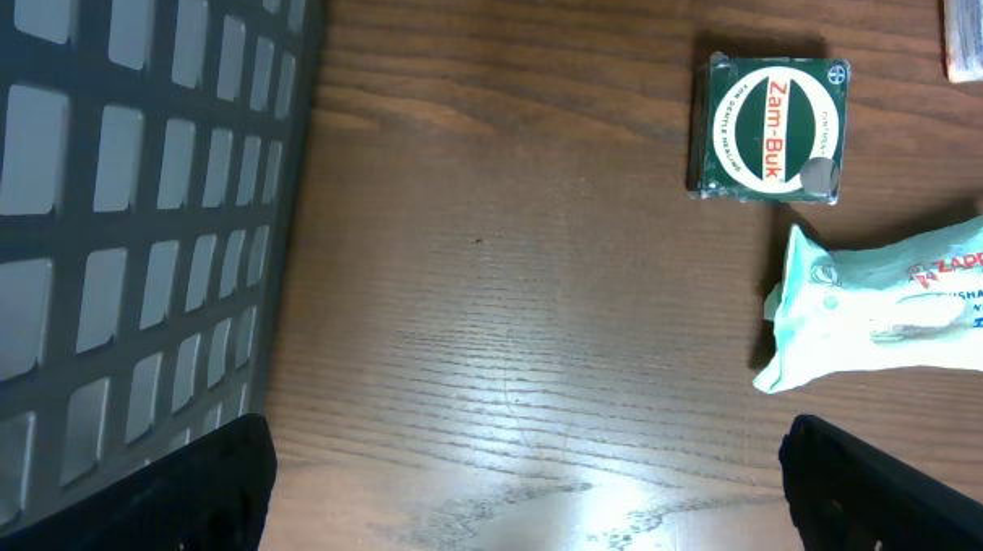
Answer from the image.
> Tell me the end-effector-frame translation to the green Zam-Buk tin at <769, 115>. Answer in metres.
right 0.110 metres, then up 0.028 metres, then forward 0.165 metres
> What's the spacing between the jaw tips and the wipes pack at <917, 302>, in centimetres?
about 21.5 centimetres
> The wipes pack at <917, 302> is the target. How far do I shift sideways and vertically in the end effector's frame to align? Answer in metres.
right 0.170 metres, then down 0.043 metres
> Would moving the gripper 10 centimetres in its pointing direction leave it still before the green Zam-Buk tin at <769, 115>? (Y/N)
Y
